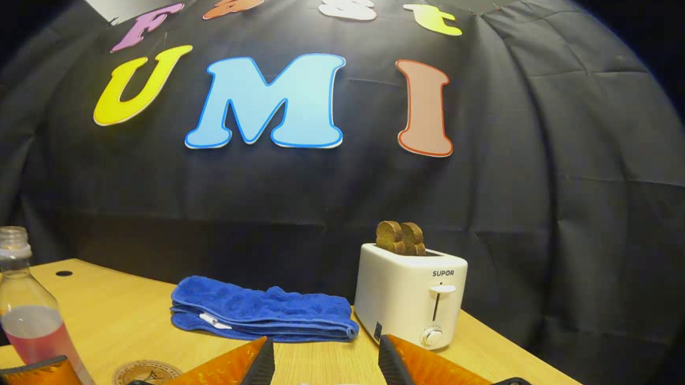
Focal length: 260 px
I need the actual distance from the spot at pixel (496, 219) to the spot at pixel (272, 256), not the on-screen one. [cm] Roughly is fine. Tell me briefly. Straight line: 54 centimetres.
Hey, which is nearer the camera, the spot at pixel (331, 249) or the spot at pixel (506, 120)? Tell me briefly. The spot at pixel (331, 249), I think.
Work out how far the spot at pixel (438, 307) is from the camera's viewpoint. [cm] Roughly is fine. Tell me briefly. 29 centimetres from the camera.
From the camera, how far is the spot at pixel (135, 312)? [cm] Roughly is fine. Tell me briefly. Depth: 28 centimetres.
Where along the depth axis is the spot at pixel (272, 256), counting from the camera? [cm] Roughly is fine. Answer in a sentence. That's 48 centimetres.
Guess how far the spot at pixel (496, 219) is from the lens. [cm] Roughly is fine. Tell me briefly. Depth: 55 centimetres.
